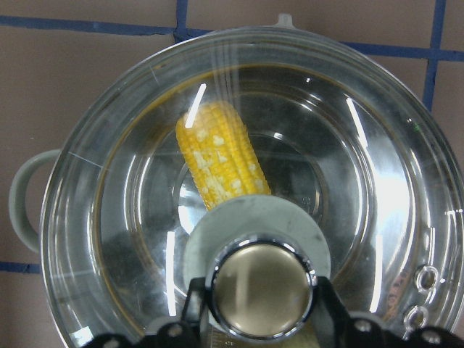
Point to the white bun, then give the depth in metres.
I can't answer that: there isn't a white bun in the photo.
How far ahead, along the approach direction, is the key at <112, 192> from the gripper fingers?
I'd need a view that shows the key, and this one doesn't.
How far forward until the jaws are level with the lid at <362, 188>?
Something like 0.096 m.
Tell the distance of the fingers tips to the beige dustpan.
I can't spot any beige dustpan.
